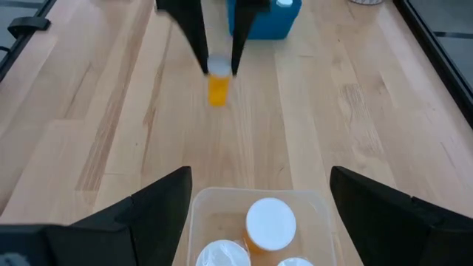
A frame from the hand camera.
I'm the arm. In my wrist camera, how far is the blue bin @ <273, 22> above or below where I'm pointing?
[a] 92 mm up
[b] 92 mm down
a
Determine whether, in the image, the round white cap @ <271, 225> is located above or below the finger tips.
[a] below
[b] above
a
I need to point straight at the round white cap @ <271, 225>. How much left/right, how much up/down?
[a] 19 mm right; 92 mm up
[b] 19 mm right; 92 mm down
b
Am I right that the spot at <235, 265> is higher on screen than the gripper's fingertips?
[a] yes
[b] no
b
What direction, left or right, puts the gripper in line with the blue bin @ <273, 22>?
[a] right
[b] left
a
